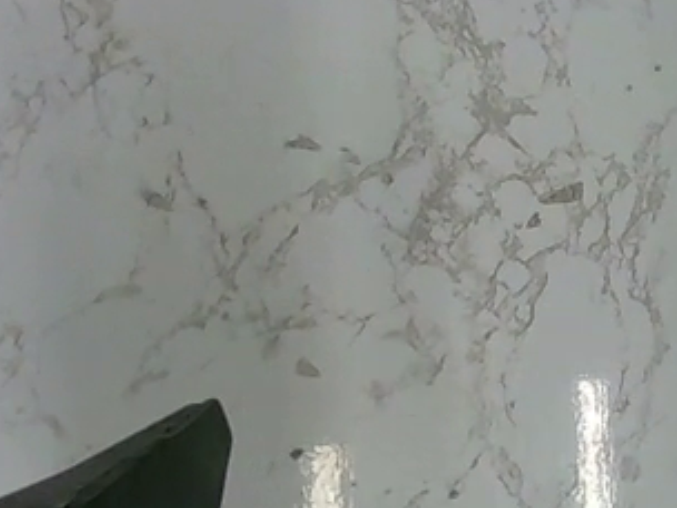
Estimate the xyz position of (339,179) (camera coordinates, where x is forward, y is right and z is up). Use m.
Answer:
(0.370, 0.001, 0.031)

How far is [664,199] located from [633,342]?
0.076 metres

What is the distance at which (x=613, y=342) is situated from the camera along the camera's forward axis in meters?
0.403

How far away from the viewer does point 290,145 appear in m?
0.366

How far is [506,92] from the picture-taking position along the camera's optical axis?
40.3 centimetres

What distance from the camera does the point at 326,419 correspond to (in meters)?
0.354

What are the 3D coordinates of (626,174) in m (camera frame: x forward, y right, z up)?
(0.420, 0.142, 0.040)

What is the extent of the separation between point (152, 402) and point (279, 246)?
7.7cm

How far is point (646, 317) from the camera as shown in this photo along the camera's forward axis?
0.412 meters

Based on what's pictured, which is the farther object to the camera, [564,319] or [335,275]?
[564,319]

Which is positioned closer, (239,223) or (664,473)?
(239,223)

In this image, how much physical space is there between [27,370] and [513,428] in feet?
0.645

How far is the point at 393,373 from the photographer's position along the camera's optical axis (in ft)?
1.198

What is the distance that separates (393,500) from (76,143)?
18.4 cm

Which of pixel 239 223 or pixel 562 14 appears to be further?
pixel 562 14

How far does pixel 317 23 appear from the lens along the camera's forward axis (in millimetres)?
377

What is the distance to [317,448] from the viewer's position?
0.350m

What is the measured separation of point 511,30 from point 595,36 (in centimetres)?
4.9

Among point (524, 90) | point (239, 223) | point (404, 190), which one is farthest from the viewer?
point (524, 90)

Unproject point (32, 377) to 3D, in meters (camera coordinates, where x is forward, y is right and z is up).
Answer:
(0.323, -0.106, -0.044)

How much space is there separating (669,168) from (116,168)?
0.263 m

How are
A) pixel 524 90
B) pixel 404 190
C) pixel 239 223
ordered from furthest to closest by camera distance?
pixel 524 90, pixel 404 190, pixel 239 223

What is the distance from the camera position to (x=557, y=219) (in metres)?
0.402
